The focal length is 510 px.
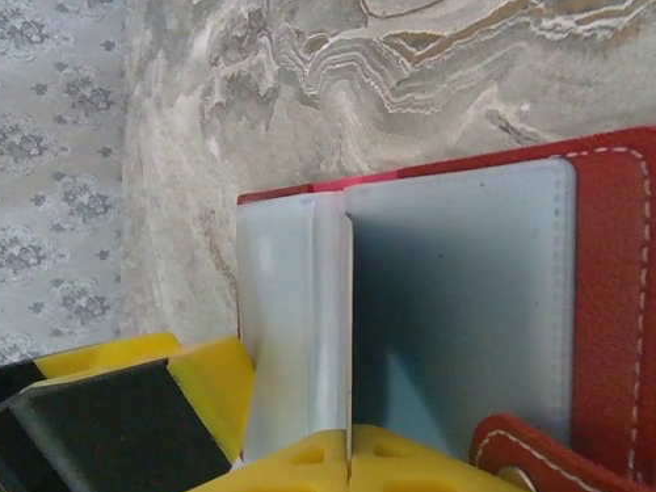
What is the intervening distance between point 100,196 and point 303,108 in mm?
484

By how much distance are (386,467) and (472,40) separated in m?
0.080

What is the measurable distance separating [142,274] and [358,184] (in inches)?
13.60

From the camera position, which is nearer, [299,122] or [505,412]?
[505,412]

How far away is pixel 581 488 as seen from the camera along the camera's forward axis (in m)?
0.060

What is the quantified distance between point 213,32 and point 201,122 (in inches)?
1.78

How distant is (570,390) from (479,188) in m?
0.036

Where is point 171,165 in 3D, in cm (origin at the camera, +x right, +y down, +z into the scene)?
(-10.1, -5.2, 33.6)

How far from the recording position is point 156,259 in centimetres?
37.3

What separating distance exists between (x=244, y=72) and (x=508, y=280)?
166mm

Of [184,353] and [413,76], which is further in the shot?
[184,353]

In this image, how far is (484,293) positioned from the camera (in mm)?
87

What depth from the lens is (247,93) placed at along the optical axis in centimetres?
21.3

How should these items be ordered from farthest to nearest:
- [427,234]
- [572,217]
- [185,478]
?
[185,478] → [427,234] → [572,217]

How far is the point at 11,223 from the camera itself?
0.541m

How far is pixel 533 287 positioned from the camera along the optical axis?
78mm

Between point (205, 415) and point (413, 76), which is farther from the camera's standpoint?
point (205, 415)

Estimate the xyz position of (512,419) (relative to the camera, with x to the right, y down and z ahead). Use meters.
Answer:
(0.028, 0.026, 0.075)

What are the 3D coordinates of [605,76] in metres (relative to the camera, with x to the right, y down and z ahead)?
(0.042, -0.025, 0.076)

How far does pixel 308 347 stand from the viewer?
136mm

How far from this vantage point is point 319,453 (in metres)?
0.081

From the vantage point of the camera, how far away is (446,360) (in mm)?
95

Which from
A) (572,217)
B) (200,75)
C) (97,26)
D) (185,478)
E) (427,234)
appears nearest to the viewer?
(572,217)
